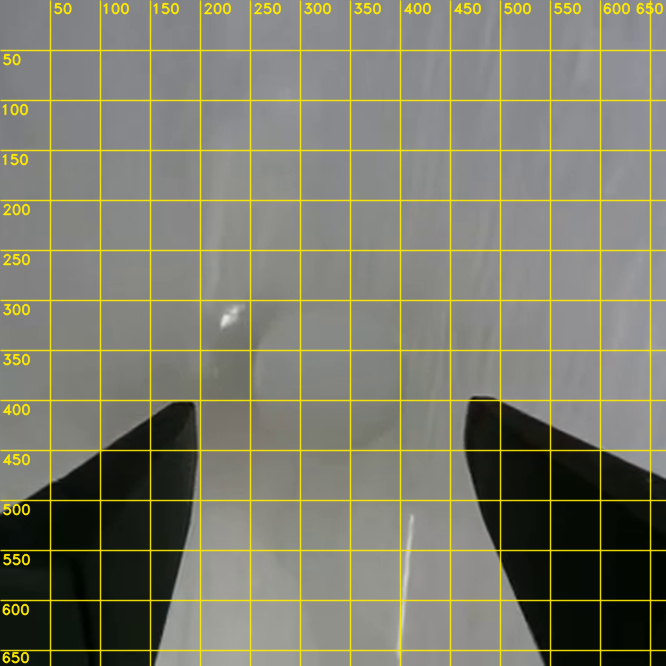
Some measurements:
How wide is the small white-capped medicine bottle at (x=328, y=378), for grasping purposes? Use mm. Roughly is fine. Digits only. 35
